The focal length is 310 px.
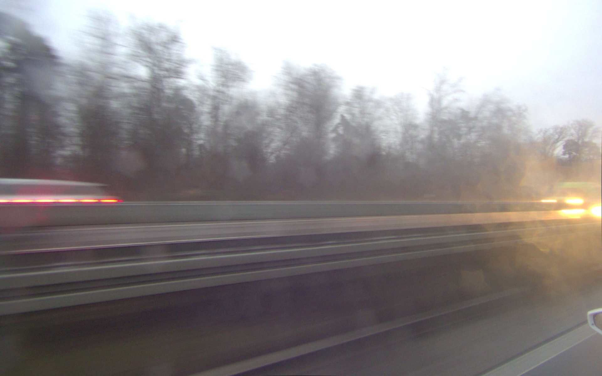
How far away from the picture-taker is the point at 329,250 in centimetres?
390

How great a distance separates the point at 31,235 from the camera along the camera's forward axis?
259 cm

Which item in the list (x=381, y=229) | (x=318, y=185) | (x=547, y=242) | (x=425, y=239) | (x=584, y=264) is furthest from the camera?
(x=318, y=185)

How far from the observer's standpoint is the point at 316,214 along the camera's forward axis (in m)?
4.04

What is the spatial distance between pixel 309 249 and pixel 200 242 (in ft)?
4.46

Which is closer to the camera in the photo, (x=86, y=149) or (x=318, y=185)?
(x=86, y=149)

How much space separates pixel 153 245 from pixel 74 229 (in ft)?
3.32

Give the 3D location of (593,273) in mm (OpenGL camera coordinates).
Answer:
(5409, -1490, -5757)

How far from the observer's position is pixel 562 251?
6.54 metres

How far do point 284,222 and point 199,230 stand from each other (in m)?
1.11

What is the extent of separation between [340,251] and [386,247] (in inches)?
31.1

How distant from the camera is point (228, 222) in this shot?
3.67 metres

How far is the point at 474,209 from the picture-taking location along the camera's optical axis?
5840mm

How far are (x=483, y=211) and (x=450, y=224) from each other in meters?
0.64

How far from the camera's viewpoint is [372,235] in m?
4.65

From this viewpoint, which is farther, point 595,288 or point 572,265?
point 572,265

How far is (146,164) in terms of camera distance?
9222mm

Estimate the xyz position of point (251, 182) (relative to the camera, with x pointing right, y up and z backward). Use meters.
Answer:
(-5.19, 0.75, -30.98)

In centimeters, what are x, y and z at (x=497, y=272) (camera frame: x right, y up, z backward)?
(318, -129, -505)

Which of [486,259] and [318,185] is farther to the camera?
[318,185]

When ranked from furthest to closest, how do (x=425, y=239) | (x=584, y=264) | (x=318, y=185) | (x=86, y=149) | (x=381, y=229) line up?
(x=318, y=185) > (x=86, y=149) > (x=584, y=264) > (x=381, y=229) > (x=425, y=239)

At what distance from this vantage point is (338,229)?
5.00m

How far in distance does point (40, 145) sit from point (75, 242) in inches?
1130
